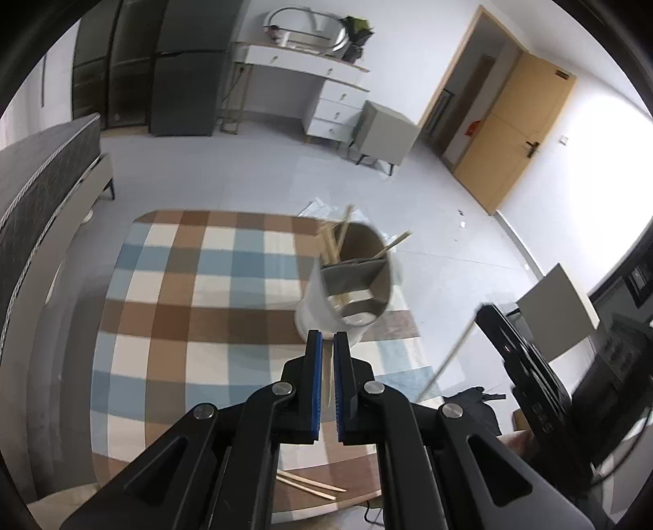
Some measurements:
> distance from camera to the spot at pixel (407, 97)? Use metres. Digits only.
1.81
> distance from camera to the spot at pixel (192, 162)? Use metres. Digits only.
1.18
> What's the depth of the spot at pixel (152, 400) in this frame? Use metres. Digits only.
0.25
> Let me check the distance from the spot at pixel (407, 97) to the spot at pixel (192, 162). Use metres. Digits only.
1.94
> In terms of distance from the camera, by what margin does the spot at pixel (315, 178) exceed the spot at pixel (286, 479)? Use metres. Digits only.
1.18
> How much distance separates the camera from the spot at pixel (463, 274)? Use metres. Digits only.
1.32
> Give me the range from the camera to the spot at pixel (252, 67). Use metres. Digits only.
1.35
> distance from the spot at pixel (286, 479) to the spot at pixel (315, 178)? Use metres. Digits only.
1.46
